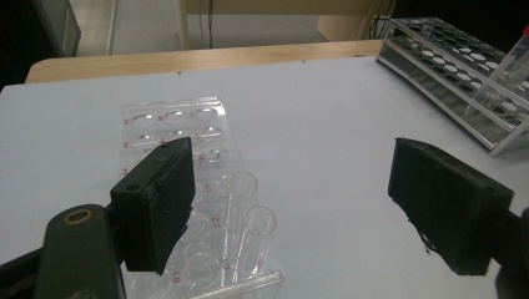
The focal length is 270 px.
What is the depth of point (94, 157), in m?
0.263
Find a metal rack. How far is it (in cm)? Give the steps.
Pixel: (454, 74)
Edge pixels: (437, 103), (485, 45)
Size in pixels = sqrt((485 - 437)^2 + (103 - 45)^2) = 75 px
Real size: about 11.2 cm
Depth = focal length * real size / size in pixels = 270 * 11.2 / 75 = 40.3 cm
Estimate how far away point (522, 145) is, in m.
0.336
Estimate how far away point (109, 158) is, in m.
0.264
